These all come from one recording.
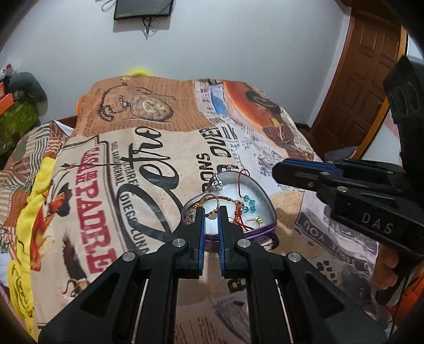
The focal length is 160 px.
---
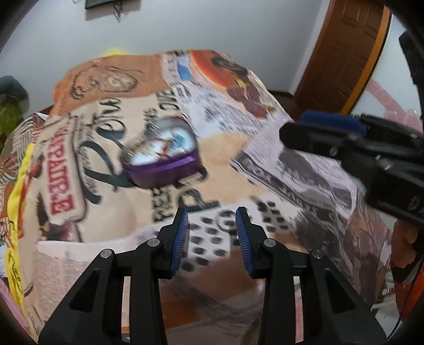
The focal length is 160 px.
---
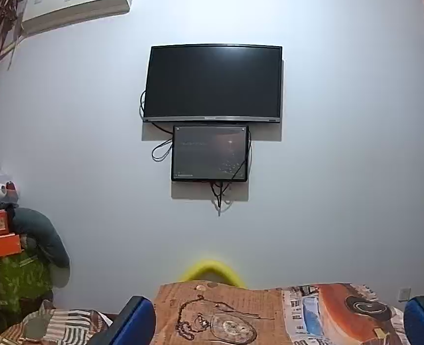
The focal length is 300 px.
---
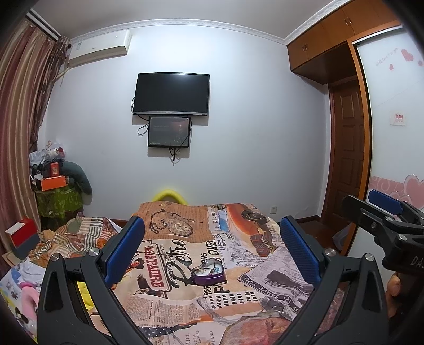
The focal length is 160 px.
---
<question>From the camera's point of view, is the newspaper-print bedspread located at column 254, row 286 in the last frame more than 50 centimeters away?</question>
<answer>No</answer>
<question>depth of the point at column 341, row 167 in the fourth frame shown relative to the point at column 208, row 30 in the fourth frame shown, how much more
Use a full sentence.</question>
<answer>Seen from the camera, the point at column 341, row 167 in the fourth frame shown lies further off than the point at column 208, row 30 in the fourth frame shown by about 22.3 centimeters.</answer>
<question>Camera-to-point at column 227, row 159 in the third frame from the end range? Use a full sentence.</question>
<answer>The point at column 227, row 159 in the third frame from the end has a depth from the camera of 20.3 centimeters.</answer>
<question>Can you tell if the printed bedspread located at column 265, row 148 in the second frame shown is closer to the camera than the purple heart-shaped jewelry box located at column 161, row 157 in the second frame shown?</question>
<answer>No</answer>
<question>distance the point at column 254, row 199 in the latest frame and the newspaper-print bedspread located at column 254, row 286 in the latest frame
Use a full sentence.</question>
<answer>The 3D distance between the point at column 254, row 199 in the latest frame and the newspaper-print bedspread located at column 254, row 286 in the latest frame comes to 148.8 centimeters.</answer>
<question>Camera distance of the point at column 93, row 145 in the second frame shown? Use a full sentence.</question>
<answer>The estimated depth of the point at column 93, row 145 in the second frame shown from the camera is 19.7 centimeters.</answer>
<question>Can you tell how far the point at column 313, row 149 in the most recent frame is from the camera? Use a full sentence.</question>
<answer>The camera sees the point at column 313, row 149 in the most recent frame at a depth of 187.0 centimeters.</answer>
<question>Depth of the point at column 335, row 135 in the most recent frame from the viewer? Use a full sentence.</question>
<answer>From the lens, the point at column 335, row 135 in the most recent frame is about 171.2 centimeters away.</answer>
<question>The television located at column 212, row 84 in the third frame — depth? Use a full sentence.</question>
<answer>Measured from the camera, the television located at column 212, row 84 in the third frame is 156.1 centimeters away.</answer>
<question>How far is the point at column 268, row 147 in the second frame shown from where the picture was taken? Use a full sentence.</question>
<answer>Measured from the camera, the point at column 268, row 147 in the second frame shown is 26.4 centimeters away.</answer>
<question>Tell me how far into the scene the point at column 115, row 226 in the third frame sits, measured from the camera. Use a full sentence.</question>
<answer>The distance between the lens and the point at column 115, row 226 in the third frame is 165.4 centimeters.</answer>
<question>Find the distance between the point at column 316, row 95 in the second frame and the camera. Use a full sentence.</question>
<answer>The distance from the camera to the point at column 316, row 95 in the second frame is 151.2 centimeters.</answer>
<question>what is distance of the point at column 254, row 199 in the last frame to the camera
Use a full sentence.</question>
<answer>The image puts the point at column 254, row 199 in the last frame at a depth of 179.8 centimeters.</answer>
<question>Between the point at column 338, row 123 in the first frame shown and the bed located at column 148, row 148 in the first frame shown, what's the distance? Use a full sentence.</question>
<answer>The bed located at column 148, row 148 in the first frame shown lies at a distance from the point at column 338, row 123 in the first frame shown of about 205.0 centimeters.</answer>
